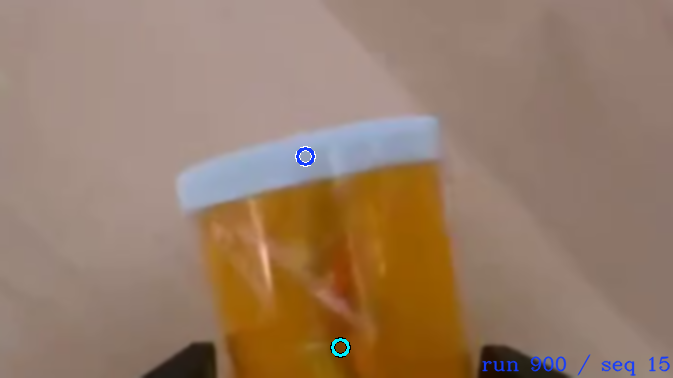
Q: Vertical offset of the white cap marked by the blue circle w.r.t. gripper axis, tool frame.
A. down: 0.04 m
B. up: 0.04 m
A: B
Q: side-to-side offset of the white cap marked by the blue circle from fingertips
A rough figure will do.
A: Left: 0.01 m.
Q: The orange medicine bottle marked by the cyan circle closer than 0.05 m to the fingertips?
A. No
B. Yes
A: B
